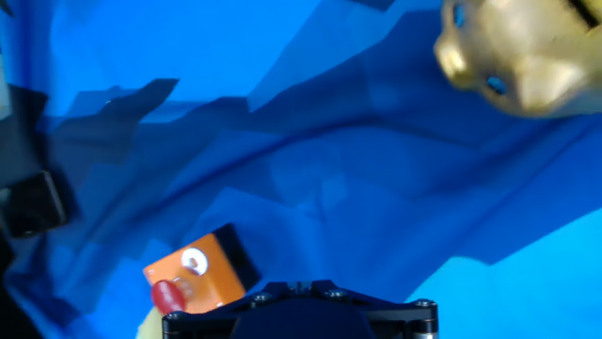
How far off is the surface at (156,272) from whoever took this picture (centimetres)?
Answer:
Around 42.2 centimeters.
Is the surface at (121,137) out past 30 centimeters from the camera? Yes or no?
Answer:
Yes.
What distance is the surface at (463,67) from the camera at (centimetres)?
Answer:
Around 24.1 centimeters.
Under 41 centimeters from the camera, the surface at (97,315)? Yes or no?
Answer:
No.
